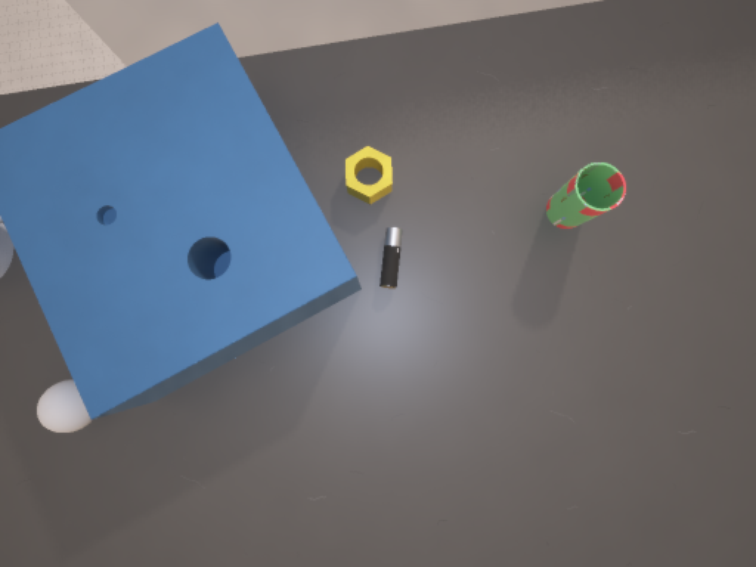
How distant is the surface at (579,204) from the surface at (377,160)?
6 in

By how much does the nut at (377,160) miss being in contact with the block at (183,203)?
1 in

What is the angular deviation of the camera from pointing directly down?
7 degrees

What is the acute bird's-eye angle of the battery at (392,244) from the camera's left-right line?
84 degrees

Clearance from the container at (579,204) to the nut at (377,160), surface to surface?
5 in

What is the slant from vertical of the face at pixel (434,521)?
90 degrees

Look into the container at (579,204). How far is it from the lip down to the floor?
2 in

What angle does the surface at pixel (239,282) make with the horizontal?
0 degrees

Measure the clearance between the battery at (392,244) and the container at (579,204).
5 in

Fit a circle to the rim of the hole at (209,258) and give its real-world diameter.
1 in

